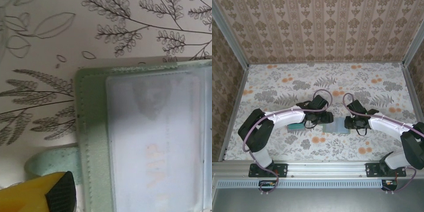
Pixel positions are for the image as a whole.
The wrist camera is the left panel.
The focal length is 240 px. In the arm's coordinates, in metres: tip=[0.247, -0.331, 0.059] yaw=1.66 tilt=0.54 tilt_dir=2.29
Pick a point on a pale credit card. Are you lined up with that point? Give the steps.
Pale credit card: at (152, 157)
Where the gripper would land: (113, 151)
Gap right in the image ≈ 0.024 m
Gap up in the image ≈ -0.006 m
Image right, in the arm's axes = (cos(yaw), sin(yaw)) = (cos(1.66), sin(1.66)) = (-0.089, 0.996)
Image up, in the arm's axes = (-sin(yaw), cos(yaw)) = (-0.996, -0.089)
Move = gap right × image right + gap up × image up = 0.024 × (-0.089, 0.996) + (-0.006) × (-0.996, -0.089) = (0.004, 0.024) m
Goal = tip + move = (0.247, -0.331) + (0.004, 0.024) = (0.251, -0.307) m
Length of the move = √(0.004² + 0.024²) = 0.024 m
Lined up (within 0.02 m)? 0.024 ≥ 0.02, so no
